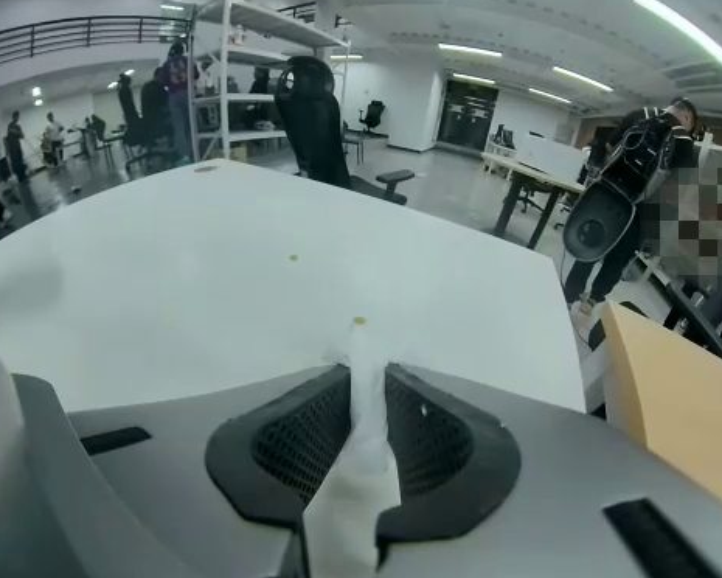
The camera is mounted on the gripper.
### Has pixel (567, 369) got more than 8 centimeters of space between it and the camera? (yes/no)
Yes.

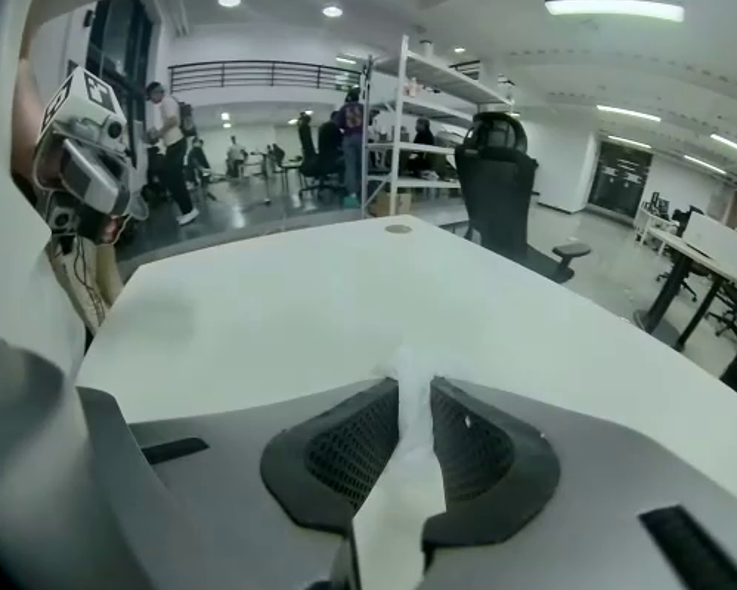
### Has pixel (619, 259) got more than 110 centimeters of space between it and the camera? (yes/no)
Yes.

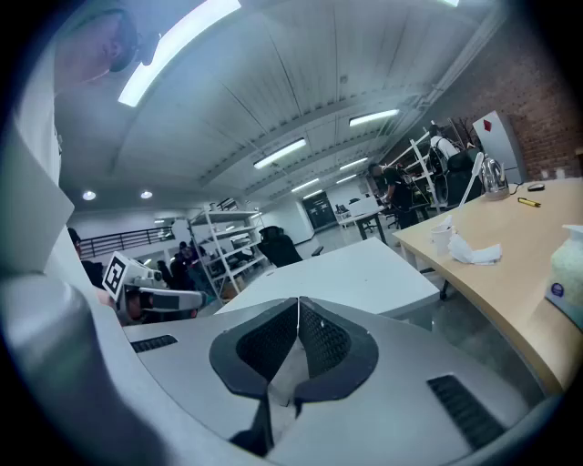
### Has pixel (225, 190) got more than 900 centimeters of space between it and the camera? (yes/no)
No.

